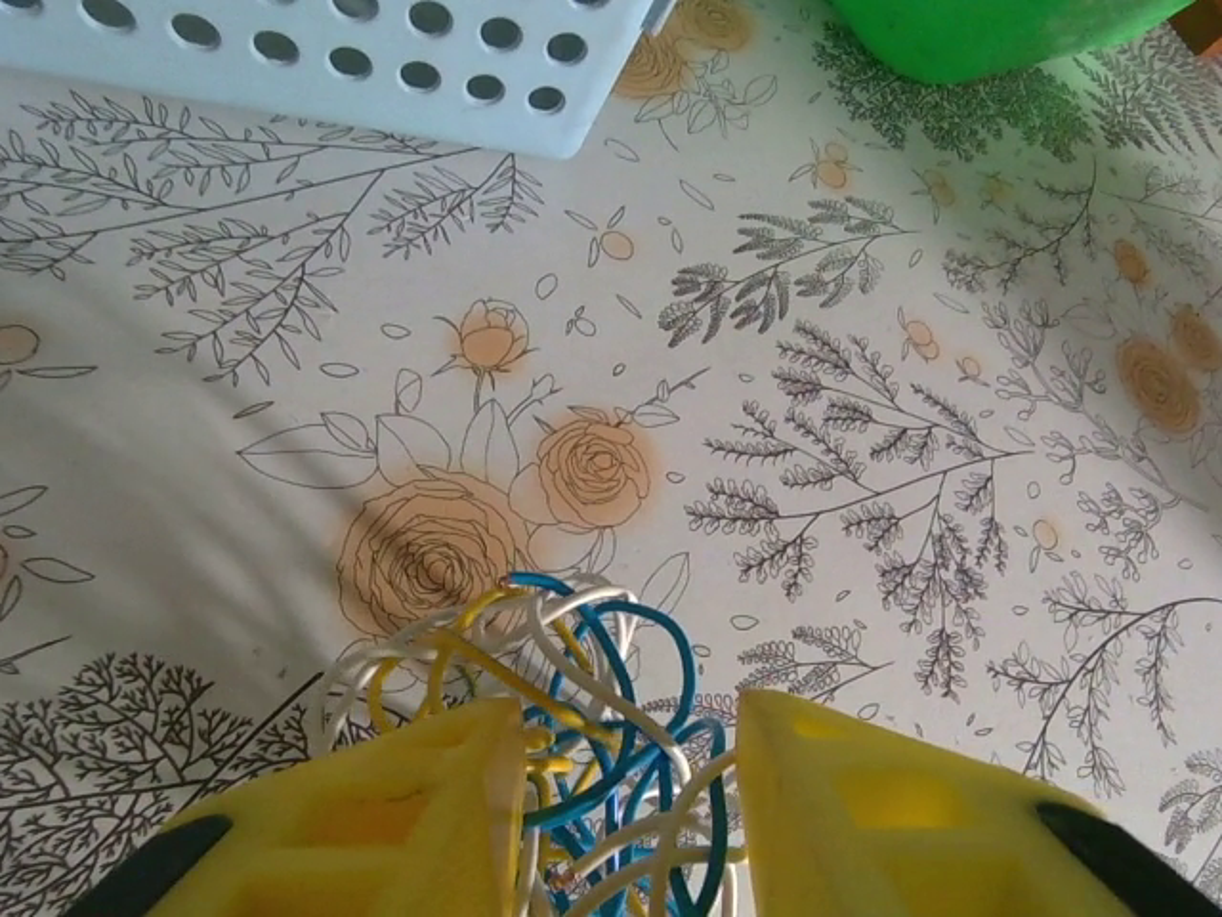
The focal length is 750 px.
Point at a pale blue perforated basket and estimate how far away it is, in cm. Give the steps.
Location: (506, 75)
Edges: (67, 78), (615, 78)
Size in the image = 615 - 67 = 548 px
Actual size ≈ 11.7 cm
Depth = focal length · actual size / size in the image = 750 · 11.7 / 548 = 16.0 cm
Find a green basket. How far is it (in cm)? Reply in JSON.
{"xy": [930, 39], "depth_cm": 25.1}
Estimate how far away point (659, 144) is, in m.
0.22
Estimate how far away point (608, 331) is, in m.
0.19
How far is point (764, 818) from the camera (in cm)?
7.8
